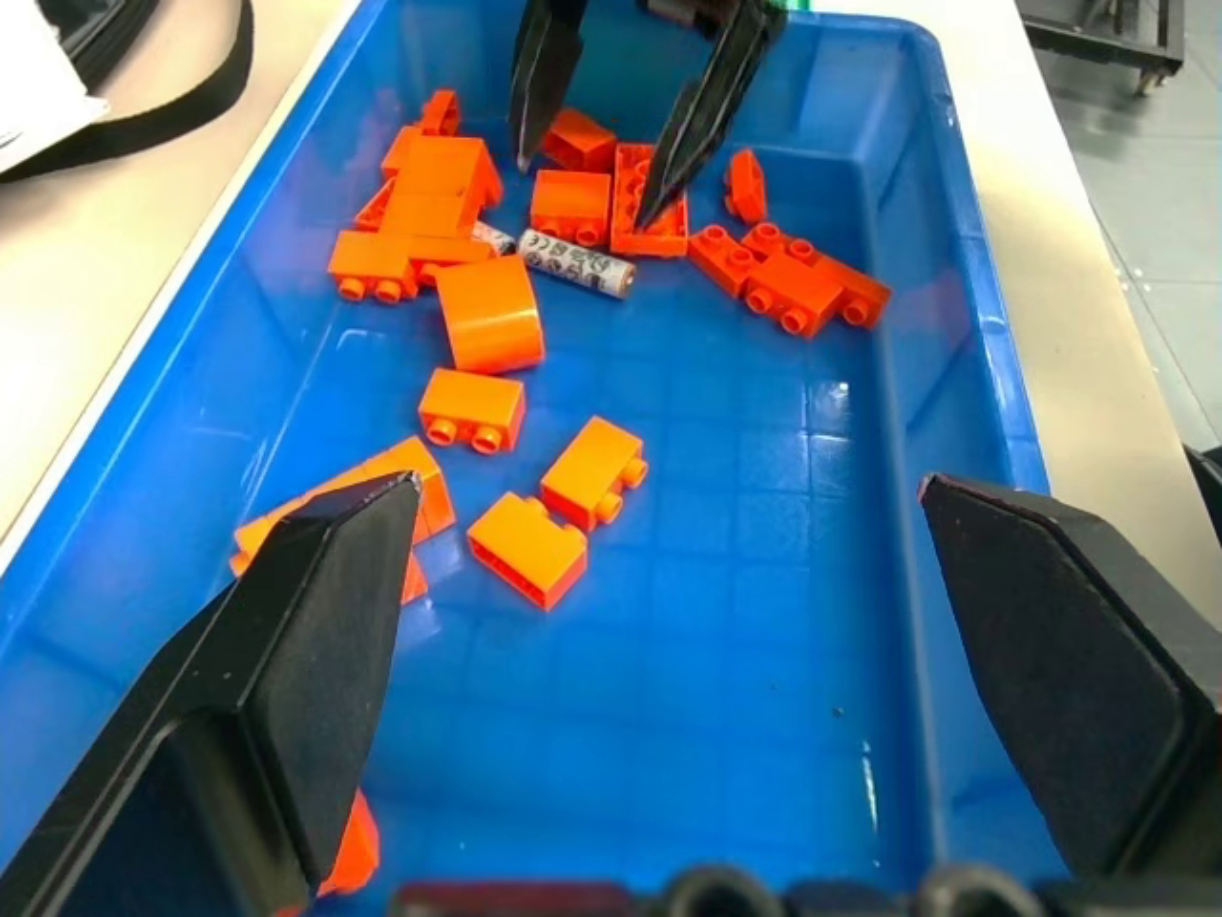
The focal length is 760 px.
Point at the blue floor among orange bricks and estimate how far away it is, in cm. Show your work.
Pixel: (669, 669)
Edge pixels: (428, 574), (888, 574)
Apparent size = 888 − 428 = 460 px
Physical size ≈ 13.3 cm
Depth = focal length × physical size / apparent size = 760 × 13.3 / 460 = 22.0 cm
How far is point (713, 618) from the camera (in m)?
0.211
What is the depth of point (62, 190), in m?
0.314
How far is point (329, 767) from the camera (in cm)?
7.0
